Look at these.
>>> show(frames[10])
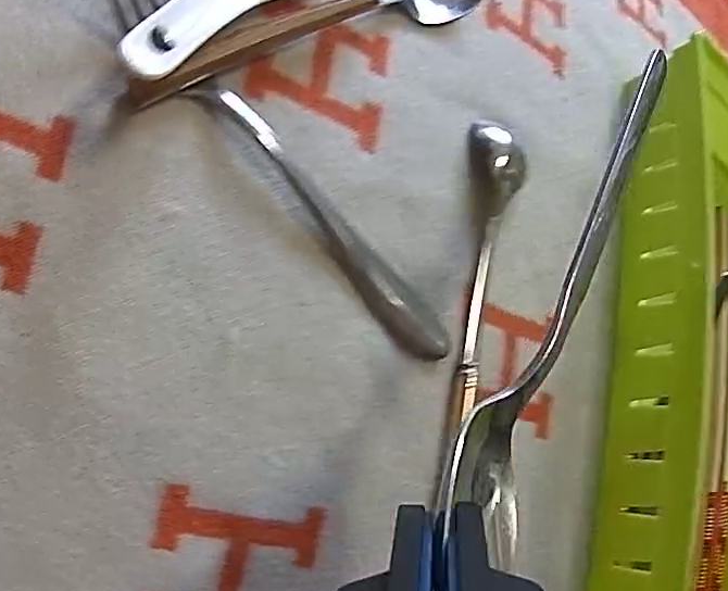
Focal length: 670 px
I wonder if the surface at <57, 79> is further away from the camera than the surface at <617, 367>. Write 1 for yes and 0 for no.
0
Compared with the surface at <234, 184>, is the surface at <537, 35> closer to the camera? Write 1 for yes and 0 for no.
0
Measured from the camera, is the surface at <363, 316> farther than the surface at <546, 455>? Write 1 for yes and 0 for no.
0
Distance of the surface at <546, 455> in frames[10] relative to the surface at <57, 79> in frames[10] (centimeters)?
19.4
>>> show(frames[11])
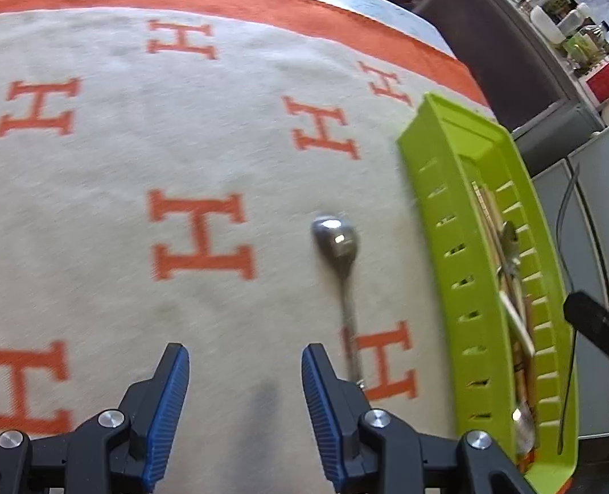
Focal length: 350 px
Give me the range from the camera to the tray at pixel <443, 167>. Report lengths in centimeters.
21.0
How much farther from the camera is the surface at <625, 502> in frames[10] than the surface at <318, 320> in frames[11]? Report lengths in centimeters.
5.3
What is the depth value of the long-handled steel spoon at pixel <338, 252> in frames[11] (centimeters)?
18.6
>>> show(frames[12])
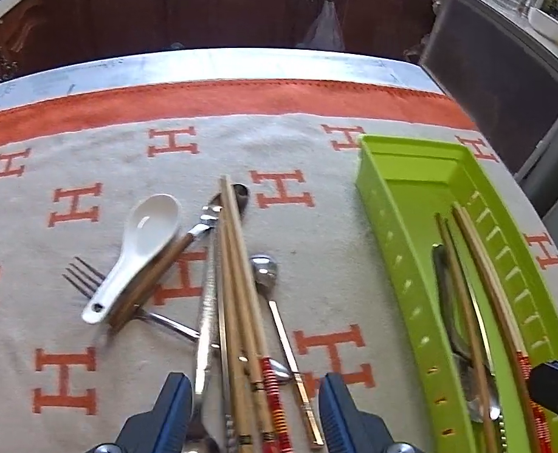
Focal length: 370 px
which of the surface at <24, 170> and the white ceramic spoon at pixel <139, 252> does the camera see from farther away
surface at <24, 170>
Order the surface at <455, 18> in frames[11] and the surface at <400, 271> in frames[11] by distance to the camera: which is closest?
surface at <400, 271> in frames[11]
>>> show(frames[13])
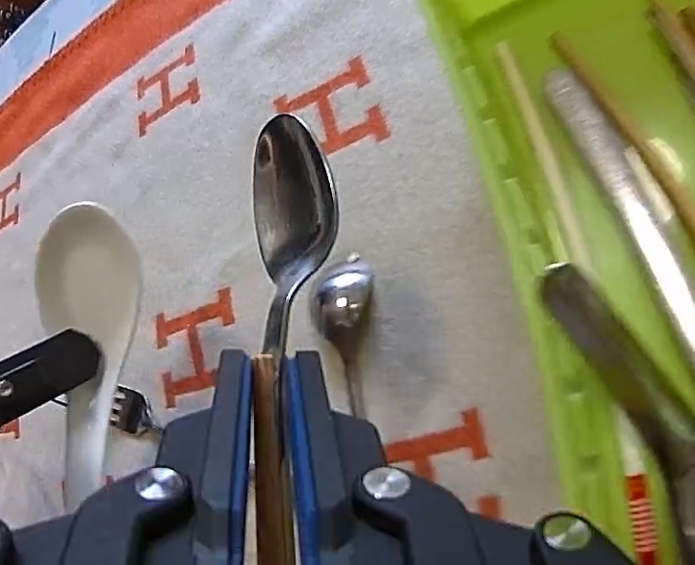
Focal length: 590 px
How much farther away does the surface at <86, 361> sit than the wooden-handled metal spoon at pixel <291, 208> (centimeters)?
4.1
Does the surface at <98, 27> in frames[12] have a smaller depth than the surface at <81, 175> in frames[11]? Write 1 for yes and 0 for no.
0
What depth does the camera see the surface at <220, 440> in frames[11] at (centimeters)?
13.0
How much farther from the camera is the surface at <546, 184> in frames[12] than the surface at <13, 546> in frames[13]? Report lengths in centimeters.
60.9
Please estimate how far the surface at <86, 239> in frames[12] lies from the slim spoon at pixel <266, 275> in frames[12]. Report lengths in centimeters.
14.1
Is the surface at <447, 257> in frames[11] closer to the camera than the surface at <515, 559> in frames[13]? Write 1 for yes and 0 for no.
0
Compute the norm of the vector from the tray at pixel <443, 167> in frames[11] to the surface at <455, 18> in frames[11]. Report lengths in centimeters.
89.0
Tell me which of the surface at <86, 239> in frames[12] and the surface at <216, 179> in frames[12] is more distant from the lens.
surface at <216, 179> in frames[12]
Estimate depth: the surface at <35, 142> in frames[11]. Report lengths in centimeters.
13.4
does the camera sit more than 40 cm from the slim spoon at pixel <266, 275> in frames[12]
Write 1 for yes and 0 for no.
0
